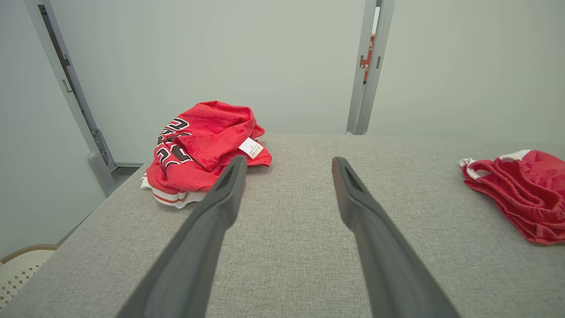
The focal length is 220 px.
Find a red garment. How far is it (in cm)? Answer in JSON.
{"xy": [203, 136], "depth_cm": 33.7}
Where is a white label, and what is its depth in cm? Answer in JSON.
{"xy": [252, 148], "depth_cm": 33.9}
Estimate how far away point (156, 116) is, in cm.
78.3
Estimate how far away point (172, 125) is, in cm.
34.8
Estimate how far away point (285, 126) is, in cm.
78.4
